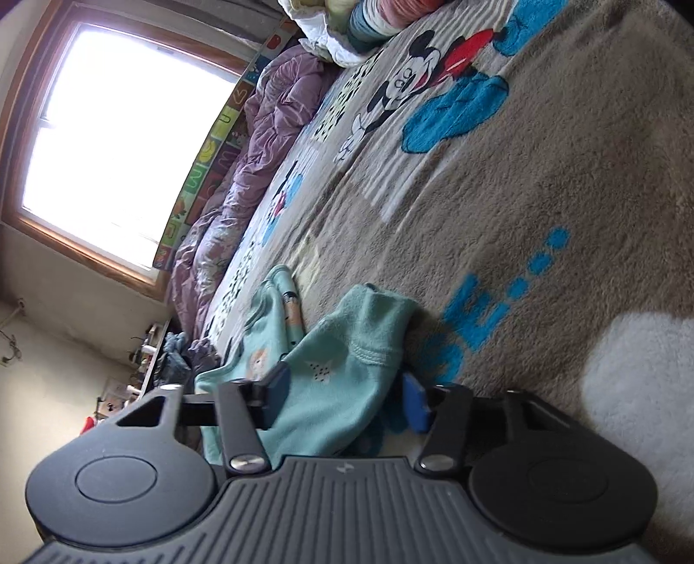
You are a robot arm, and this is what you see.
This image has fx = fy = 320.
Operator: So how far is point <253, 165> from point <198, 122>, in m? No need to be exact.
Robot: Close to 0.57m.
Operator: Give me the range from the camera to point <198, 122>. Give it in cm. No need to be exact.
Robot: Around 151cm.
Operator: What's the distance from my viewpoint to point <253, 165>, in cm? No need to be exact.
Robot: Around 135cm.
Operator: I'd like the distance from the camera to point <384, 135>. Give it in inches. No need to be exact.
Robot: 12in from the camera.
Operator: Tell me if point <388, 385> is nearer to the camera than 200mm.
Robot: Yes
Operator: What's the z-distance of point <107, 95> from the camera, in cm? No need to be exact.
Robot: The camera is 126cm from point <107, 95>.
